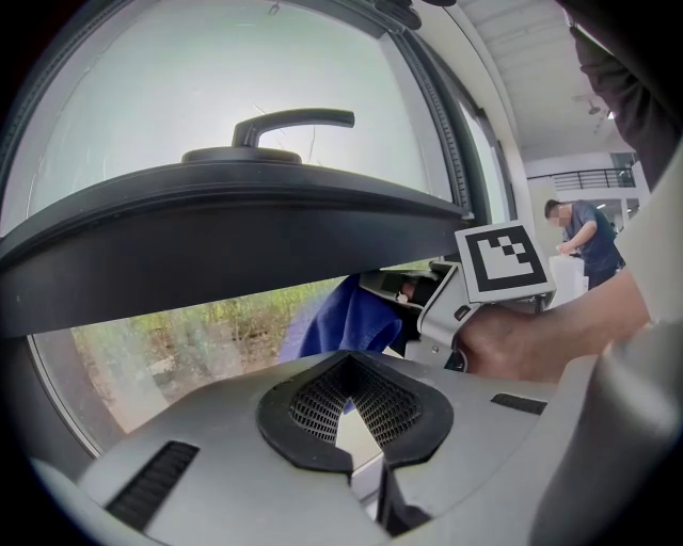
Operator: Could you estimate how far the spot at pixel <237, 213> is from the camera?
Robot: About 0.097 m.
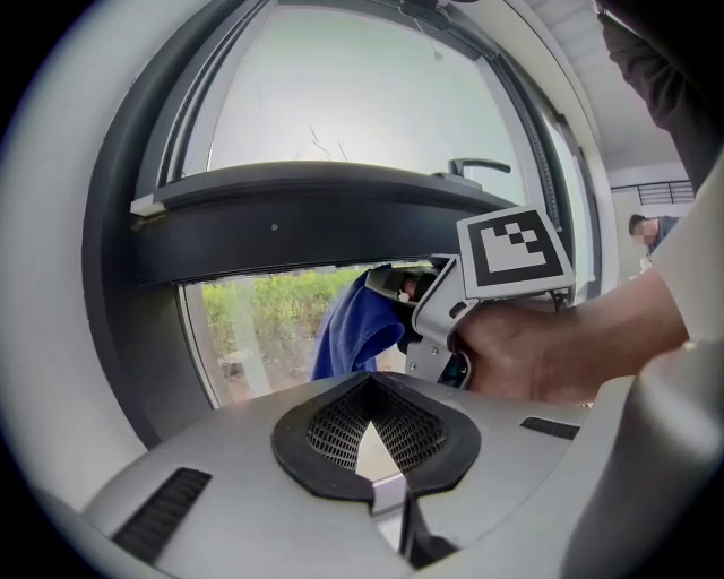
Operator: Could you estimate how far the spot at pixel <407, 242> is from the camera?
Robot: About 0.184 m.
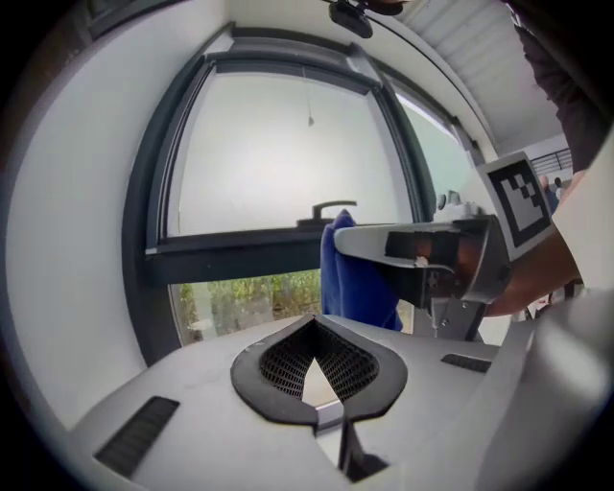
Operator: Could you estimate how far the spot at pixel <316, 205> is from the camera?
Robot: About 0.395 m.
